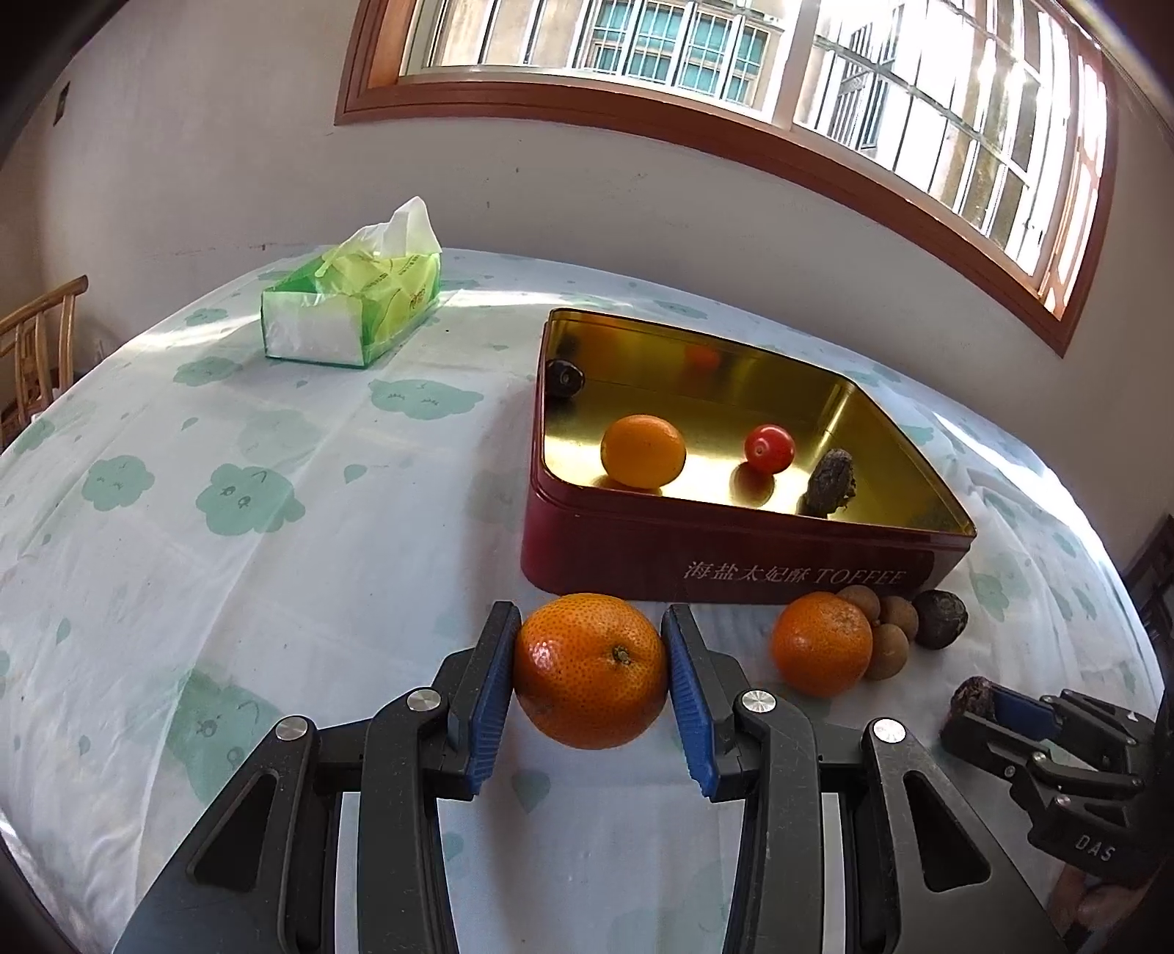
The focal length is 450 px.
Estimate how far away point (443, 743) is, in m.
0.07
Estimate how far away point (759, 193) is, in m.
0.54
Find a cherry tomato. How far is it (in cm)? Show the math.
Position in the image: (769, 446)
Opposite edges: (750, 431), (787, 468)
Span in pixels = sqrt((787 - 750)^2 + (468 - 431)^2) = 52 px
Actual span ≈ 3.0 cm
Depth = focal length * actual span / span in pixels = 450 * 3.0 / 52 = 26.0 cm
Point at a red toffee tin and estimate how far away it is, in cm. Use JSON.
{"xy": [734, 558], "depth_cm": 16.0}
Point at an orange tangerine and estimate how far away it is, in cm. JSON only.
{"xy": [591, 672], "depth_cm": 9.5}
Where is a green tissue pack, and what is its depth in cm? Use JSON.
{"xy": [353, 312], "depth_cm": 24.0}
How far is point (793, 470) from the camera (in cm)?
27.0
